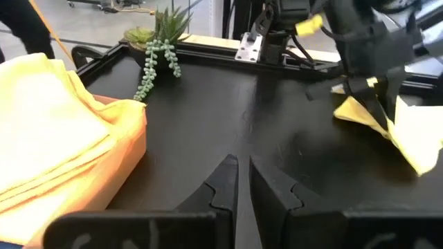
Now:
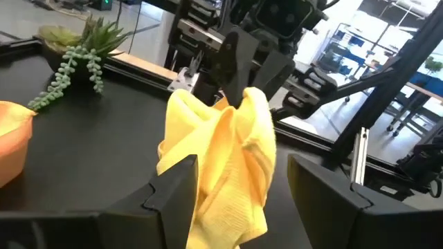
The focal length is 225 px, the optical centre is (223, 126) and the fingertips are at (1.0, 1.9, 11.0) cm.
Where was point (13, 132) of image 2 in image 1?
[136, 122]
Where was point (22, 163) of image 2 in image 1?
[145, 145]
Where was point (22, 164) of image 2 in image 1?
[145, 146]
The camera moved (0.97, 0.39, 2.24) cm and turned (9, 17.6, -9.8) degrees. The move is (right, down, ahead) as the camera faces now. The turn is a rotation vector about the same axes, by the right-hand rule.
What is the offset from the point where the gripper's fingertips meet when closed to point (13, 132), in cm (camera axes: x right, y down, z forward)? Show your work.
Same point in image 1: (136, 122)
Lens distortion: small, but the point shifts too little to triangulate reliably
Depth by eye ≈ 20.4 cm
Right of the camera ≈ -19.3 cm
Down from the camera ≈ 0.5 cm
Offset = (right, down, depth) − fingertips = (-19.3, 0.5, 20.4) − (1.0, 1.9, 11.0) = (-20.3, -1.4, 9.4) cm
If I closed now, would that point be between the fingertips? no
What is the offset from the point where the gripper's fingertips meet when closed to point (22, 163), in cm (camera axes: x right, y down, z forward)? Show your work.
Same point in image 1: (145, 145)
Lens distortion: small, but the point shifts too little to triangulate reliably
Depth by eye ≈ 23.0 cm
Right of the camera ≈ -20.8 cm
Down from the camera ≈ 3.8 cm
Offset = (right, down, depth) − fingertips = (-20.8, 3.8, 23.0) − (1.0, 1.9, 11.0) = (-21.8, 1.9, 12.0) cm
If I closed now, would that point be between the fingertips? no
